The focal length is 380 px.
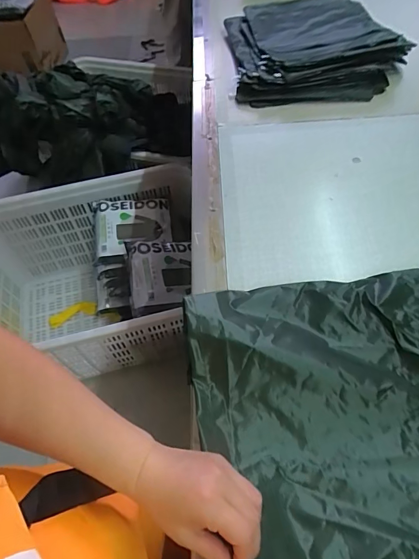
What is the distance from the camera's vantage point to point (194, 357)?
0.429 metres

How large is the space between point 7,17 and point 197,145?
183.7 cm

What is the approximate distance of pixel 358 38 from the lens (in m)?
0.857

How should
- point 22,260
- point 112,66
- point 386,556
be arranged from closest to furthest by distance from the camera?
point 386,556 → point 22,260 → point 112,66

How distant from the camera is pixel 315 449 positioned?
0.407 m

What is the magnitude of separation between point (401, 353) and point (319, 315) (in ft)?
0.334

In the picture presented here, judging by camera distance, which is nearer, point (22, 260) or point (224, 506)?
point (224, 506)

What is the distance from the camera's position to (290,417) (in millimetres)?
414

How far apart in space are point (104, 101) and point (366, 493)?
1.314m

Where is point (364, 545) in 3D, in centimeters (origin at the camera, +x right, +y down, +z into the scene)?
(14.2, 24.3, 35.5)

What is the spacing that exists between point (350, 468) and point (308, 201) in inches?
15.09

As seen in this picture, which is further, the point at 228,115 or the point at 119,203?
the point at 119,203

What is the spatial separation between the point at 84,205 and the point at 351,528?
1196 millimetres

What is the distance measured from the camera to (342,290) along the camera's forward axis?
49.1cm

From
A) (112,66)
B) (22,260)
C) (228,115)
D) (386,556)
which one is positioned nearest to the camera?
(386,556)

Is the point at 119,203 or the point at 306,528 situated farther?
the point at 119,203

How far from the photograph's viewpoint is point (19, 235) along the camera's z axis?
51.73 inches

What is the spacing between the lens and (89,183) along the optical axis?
49.20 inches

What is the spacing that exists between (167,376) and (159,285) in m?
0.323

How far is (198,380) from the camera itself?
0.427 metres

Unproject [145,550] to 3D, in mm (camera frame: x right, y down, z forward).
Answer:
(-62, 263, 377)

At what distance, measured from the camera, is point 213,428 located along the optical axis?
405 millimetres

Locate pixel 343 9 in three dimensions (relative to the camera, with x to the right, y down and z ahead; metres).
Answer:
(0.327, -0.658, 0.918)
